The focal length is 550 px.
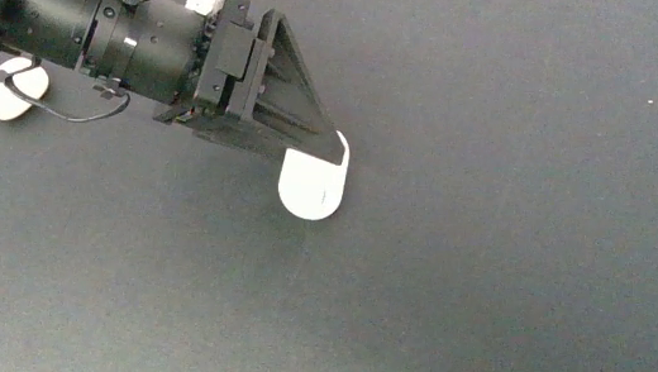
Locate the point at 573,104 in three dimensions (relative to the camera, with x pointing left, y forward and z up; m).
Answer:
(-0.169, 0.398, 0.058)

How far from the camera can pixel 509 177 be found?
37.1 centimetres

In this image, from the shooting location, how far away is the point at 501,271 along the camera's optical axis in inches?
13.39

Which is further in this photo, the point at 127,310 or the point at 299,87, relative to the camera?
the point at 127,310

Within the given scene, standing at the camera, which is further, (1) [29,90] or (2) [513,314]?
(1) [29,90]

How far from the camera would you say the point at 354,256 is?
345 millimetres

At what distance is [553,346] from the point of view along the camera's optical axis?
31.9cm

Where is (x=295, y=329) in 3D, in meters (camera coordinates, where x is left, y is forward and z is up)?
(0.020, 0.324, -0.083)

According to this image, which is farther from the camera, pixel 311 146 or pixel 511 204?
pixel 511 204

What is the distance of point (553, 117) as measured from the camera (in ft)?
1.290

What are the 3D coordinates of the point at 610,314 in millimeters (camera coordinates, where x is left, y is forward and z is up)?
(-154, 327, -70)

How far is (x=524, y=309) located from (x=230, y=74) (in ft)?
0.691

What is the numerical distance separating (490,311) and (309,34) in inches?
9.72

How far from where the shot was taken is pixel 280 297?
1.095 ft

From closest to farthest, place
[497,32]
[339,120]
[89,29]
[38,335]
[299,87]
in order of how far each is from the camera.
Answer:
1. [89,29]
2. [299,87]
3. [38,335]
4. [339,120]
5. [497,32]

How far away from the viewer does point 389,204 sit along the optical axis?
14.30 inches

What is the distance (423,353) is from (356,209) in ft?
0.313

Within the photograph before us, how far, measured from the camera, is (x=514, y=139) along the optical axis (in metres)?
0.385

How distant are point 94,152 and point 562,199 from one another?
0.321 metres

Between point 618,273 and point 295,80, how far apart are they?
0.710ft

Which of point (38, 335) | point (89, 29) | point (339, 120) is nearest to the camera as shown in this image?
point (89, 29)

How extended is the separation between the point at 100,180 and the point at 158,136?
5.3cm

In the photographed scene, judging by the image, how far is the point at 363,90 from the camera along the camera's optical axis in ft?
1.343
